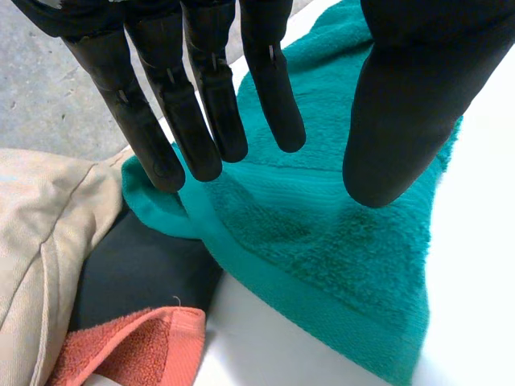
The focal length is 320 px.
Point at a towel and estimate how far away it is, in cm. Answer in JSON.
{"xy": [147, 347], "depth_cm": 15.6}
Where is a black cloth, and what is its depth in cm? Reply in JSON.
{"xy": [140, 268], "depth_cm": 18.2}
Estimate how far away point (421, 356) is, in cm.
12.2
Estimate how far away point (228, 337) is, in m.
0.163
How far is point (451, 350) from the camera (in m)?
0.120
